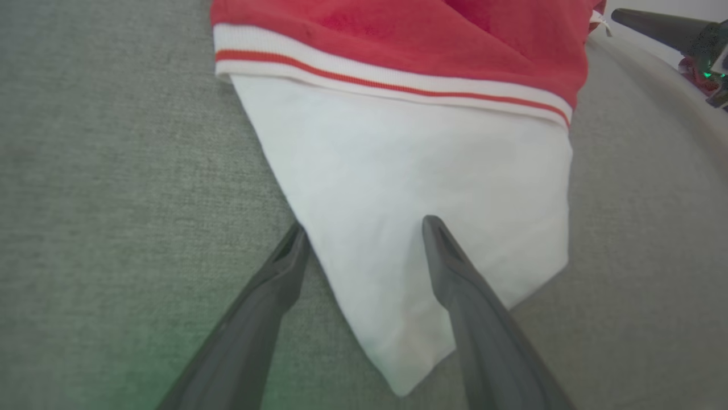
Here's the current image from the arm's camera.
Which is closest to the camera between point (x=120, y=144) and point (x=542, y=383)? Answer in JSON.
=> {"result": "point (x=542, y=383)"}
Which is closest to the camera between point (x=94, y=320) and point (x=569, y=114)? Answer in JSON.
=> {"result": "point (x=94, y=320)"}
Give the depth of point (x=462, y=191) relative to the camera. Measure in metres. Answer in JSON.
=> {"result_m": 0.116}
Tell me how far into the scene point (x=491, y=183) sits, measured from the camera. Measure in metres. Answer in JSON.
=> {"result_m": 0.120}
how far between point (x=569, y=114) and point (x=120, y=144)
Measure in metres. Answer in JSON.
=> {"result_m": 0.194}
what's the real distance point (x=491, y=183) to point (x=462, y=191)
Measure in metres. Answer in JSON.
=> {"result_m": 0.015}
